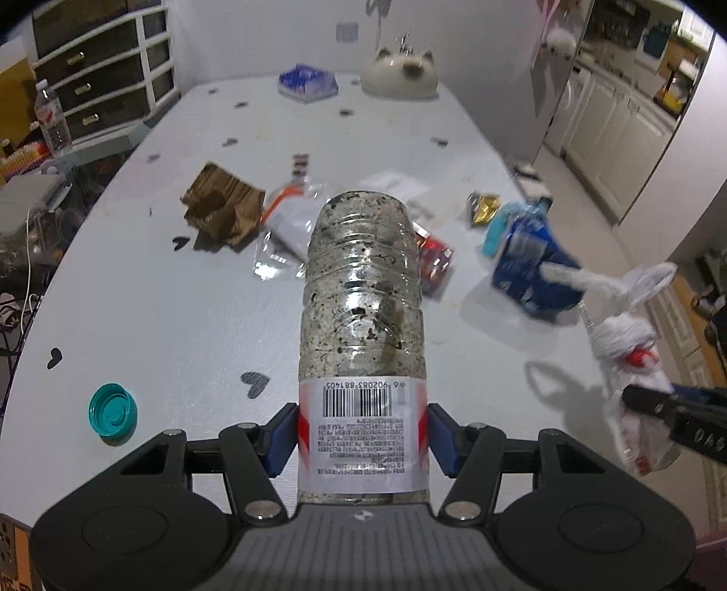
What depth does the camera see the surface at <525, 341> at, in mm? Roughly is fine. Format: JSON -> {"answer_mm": 318}
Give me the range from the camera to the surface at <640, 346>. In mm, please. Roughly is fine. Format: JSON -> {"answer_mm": 179}
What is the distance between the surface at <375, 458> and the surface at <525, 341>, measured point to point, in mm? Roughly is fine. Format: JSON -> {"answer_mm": 265}
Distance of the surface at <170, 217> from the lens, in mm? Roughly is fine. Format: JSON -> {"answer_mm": 378}
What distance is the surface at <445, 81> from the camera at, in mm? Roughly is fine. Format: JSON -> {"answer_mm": 737}
